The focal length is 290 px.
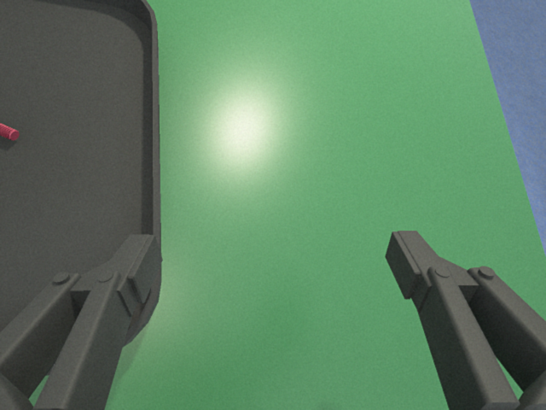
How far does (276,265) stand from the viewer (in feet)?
0.58

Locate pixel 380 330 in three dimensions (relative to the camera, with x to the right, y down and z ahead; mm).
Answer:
(68, 79, 182)

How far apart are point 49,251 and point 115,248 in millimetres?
29

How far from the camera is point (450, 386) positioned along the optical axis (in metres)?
0.08

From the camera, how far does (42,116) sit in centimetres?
16.4

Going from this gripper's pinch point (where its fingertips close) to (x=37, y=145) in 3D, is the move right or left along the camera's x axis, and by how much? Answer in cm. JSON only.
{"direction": "left", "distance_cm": 12.9}

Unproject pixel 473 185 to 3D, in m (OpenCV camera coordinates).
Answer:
(0.184, -0.018, 0.263)

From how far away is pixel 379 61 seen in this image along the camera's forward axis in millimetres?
290

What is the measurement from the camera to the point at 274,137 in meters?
0.21

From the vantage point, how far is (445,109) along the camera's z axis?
0.29 meters

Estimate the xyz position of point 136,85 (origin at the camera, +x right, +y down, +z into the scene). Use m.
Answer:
(-0.090, -0.079, 0.190)

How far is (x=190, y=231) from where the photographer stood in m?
0.17

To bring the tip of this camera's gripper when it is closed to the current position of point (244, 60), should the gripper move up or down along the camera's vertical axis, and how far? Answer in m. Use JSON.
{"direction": "up", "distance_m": 0.135}

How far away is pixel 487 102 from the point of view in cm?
32.5

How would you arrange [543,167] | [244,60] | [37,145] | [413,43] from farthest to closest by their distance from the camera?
[543,167] > [413,43] > [244,60] > [37,145]

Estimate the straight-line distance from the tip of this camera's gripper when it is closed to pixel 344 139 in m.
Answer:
0.14

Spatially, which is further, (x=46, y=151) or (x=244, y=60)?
(x=244, y=60)

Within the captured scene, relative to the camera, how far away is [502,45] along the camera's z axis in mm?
2144

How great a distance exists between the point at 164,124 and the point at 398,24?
300 millimetres

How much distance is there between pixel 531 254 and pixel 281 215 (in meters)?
0.23

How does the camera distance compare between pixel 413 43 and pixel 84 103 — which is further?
pixel 413 43

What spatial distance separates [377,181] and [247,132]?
109mm

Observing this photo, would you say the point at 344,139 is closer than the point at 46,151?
No

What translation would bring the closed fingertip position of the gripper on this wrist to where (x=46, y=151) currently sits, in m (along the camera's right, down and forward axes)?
(-0.125, -0.047, 0.033)

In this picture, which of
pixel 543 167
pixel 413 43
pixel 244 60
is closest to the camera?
pixel 244 60

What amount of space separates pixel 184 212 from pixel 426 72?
298mm
